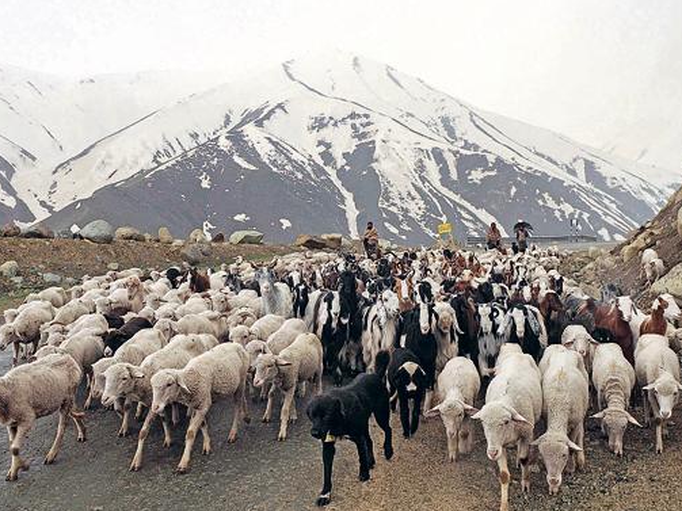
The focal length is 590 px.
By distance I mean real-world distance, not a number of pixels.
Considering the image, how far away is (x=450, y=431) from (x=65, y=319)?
1083 centimetres

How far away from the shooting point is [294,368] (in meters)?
10.2

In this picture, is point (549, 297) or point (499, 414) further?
point (549, 297)

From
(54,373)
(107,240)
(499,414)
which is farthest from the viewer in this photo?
(107,240)

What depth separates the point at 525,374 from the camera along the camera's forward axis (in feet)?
28.6

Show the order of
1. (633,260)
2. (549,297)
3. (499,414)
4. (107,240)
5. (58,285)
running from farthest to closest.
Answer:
1. (107,240)
2. (58,285)
3. (633,260)
4. (549,297)
5. (499,414)

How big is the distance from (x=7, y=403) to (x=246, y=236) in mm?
39436

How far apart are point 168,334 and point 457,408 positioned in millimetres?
7215

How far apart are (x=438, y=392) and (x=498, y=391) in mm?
1646

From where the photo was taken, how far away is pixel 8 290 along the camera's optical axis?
1076 inches

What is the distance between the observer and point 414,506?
7431 mm

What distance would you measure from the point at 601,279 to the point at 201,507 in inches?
811

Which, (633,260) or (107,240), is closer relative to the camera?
(633,260)

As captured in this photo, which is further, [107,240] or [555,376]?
[107,240]

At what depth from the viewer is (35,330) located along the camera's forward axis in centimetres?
1452

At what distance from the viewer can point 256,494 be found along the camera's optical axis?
7827 mm

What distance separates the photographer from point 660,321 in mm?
11185

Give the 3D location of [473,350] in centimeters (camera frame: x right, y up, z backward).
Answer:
(271, -194, -1209)

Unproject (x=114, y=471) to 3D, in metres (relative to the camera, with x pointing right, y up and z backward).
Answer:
(-3.35, -3.19, -8.60)

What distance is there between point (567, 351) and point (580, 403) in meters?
1.50

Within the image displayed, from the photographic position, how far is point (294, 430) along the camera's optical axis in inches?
394

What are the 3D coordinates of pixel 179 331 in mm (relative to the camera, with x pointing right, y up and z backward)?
(-3604, -1697, -13027)

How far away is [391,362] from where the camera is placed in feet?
32.7
